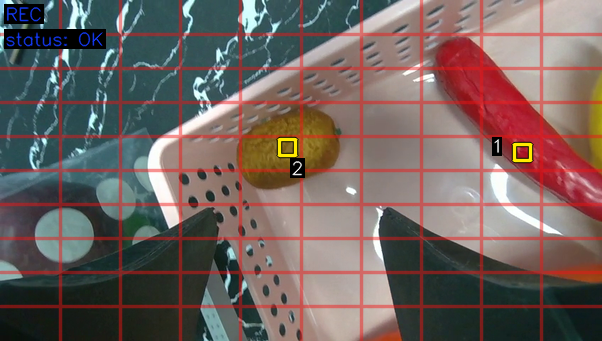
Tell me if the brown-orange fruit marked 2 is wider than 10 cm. No.
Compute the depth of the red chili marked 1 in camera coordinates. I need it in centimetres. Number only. 14.7
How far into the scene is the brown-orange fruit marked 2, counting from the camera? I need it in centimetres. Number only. 17.3
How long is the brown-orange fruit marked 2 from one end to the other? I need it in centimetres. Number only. 6.3
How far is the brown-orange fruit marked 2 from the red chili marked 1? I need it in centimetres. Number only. 11.7
